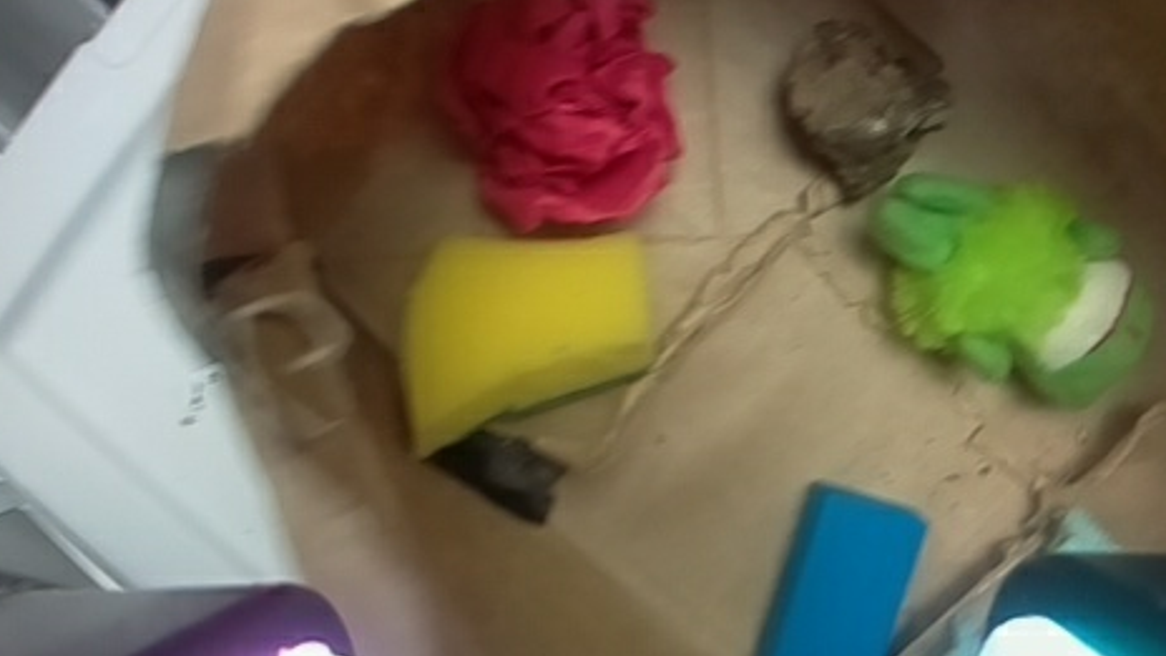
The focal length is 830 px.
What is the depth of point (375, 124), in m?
0.208
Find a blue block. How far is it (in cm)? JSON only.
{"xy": [838, 604], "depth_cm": 21.1}
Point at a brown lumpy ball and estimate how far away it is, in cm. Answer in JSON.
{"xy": [865, 101], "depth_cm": 18.3}
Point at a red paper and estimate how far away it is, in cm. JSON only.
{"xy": [564, 101], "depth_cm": 17.7}
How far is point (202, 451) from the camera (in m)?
0.226
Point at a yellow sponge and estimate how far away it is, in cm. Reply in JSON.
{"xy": [526, 330], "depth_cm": 18.1}
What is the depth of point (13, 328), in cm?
22.4
